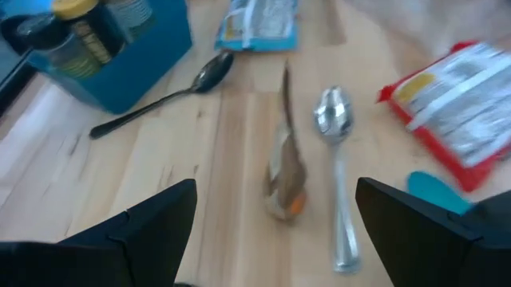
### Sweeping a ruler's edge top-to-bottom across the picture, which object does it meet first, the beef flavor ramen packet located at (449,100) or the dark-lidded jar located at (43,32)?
the dark-lidded jar

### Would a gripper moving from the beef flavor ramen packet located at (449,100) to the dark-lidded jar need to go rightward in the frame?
no

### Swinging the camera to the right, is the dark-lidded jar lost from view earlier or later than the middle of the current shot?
earlier

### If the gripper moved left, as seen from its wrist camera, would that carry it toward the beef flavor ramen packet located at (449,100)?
no

